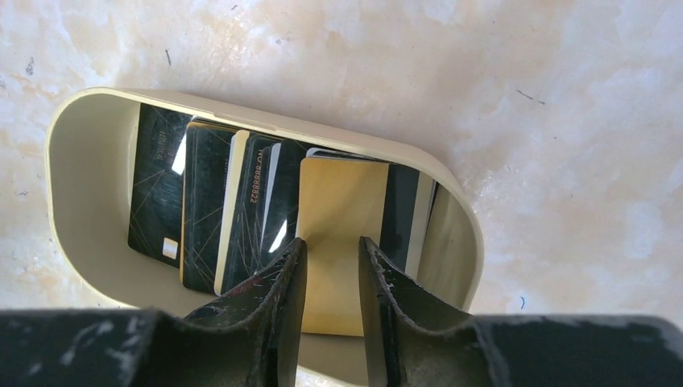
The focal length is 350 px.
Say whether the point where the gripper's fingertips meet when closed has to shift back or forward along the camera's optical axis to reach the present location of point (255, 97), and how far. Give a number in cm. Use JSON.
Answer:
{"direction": "forward", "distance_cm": 2.0}

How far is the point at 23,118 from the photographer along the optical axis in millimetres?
206

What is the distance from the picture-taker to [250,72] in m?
0.166

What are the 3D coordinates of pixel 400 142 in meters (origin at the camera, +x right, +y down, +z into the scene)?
(0.027, -0.024, 0.159)

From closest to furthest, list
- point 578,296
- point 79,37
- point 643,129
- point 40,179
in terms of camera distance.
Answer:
point 643,129
point 578,296
point 79,37
point 40,179

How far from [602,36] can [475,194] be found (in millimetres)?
76

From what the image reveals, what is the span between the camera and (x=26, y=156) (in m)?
0.214

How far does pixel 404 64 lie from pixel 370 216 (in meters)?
0.067

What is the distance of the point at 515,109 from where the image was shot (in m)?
0.145

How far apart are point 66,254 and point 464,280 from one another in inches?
7.14

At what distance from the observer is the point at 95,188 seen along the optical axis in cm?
17.4

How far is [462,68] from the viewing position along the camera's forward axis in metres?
0.145

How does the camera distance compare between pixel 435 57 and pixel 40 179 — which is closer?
pixel 435 57

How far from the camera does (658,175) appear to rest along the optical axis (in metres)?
0.139

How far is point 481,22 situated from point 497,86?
0.026 meters

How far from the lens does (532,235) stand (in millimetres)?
156

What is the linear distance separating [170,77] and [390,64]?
11.2 centimetres

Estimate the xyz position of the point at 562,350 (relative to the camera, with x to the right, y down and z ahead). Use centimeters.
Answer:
(2.0, 1.4, 3.2)

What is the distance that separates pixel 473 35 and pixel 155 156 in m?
0.159

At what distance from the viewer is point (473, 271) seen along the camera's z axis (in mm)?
122

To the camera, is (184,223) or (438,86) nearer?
(438,86)

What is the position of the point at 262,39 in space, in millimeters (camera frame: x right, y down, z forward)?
(-37, -73, 161)

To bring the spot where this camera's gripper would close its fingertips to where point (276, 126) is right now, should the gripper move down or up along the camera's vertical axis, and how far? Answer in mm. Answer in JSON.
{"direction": "up", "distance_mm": 46}

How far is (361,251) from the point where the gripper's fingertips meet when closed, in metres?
0.018

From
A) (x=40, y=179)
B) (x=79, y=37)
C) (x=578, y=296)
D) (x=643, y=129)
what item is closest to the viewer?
(x=643, y=129)

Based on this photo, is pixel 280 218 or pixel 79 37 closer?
pixel 280 218

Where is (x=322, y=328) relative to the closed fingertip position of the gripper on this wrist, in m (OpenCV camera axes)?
(-0.005, 0.042, 0.015)
